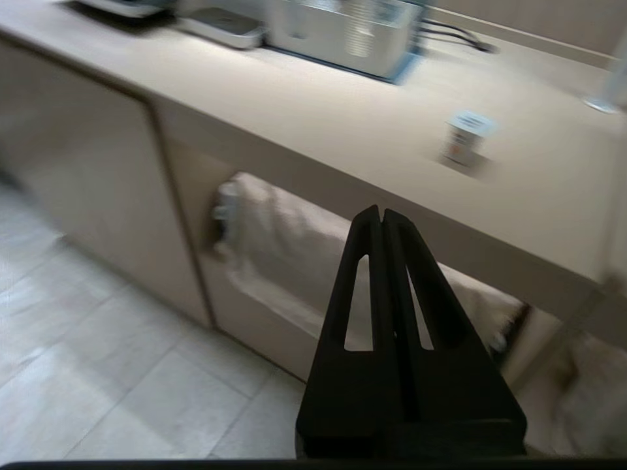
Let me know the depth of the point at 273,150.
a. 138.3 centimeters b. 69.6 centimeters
b
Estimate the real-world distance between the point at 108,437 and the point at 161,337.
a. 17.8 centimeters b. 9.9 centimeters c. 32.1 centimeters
c
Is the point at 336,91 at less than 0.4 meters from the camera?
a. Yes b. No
b
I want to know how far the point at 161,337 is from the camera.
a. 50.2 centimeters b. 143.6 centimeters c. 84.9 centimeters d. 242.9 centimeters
b
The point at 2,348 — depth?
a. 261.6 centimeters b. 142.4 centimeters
b
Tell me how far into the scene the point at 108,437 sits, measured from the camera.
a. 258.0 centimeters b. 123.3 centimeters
b
